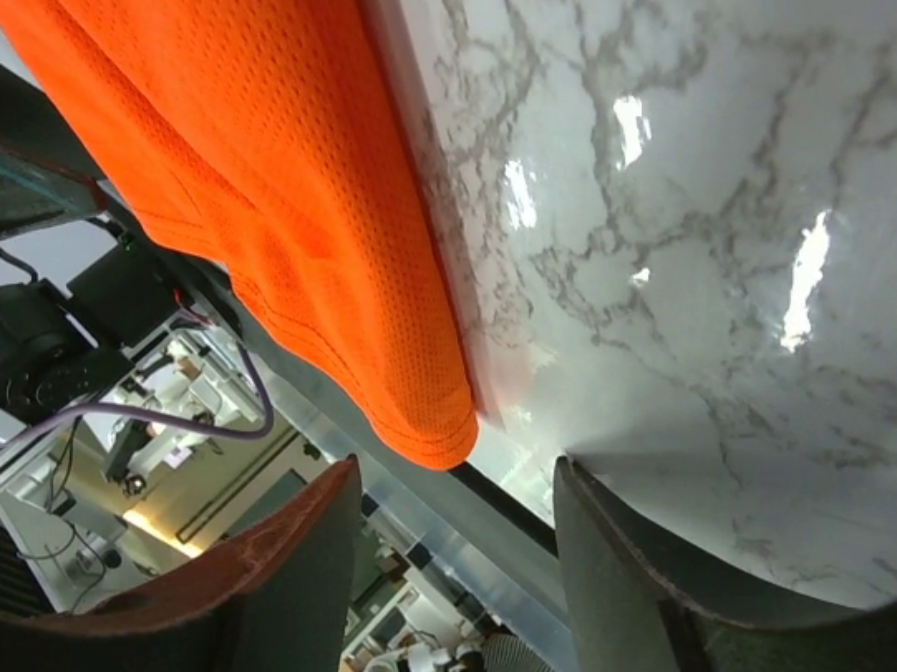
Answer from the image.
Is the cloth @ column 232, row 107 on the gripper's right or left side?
Left, no doubt.
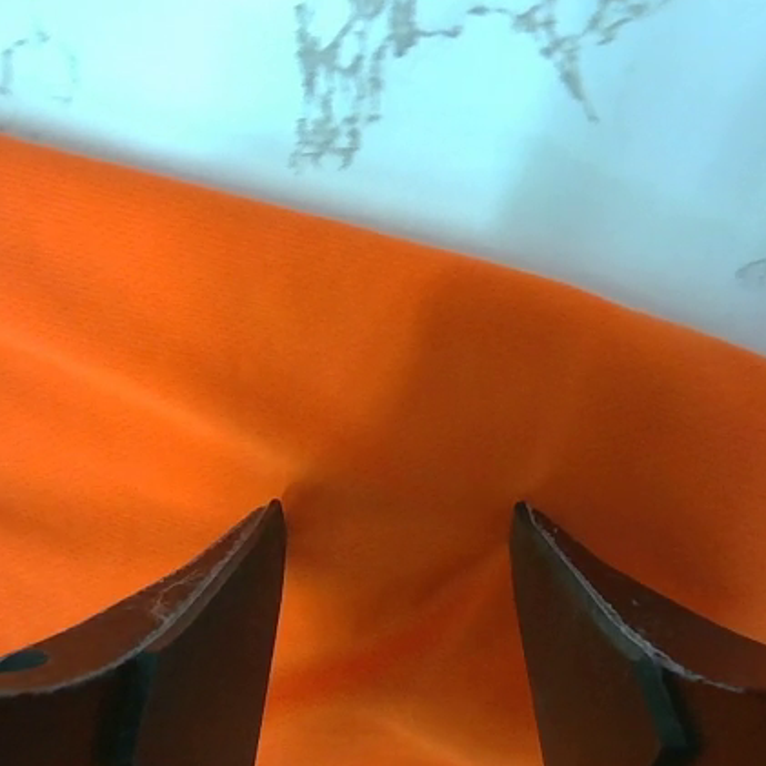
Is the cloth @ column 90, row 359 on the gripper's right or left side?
Left, no doubt.
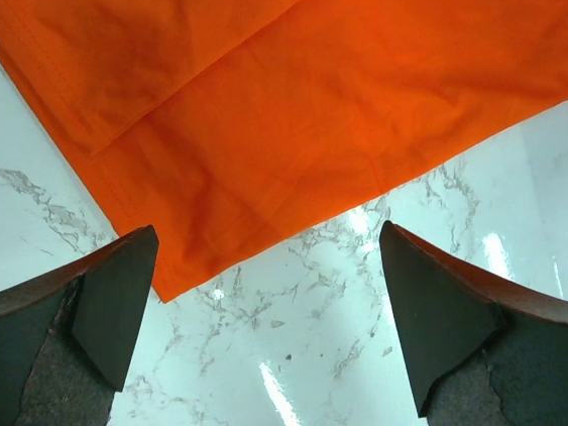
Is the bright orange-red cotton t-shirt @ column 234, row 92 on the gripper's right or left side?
Left, no doubt.
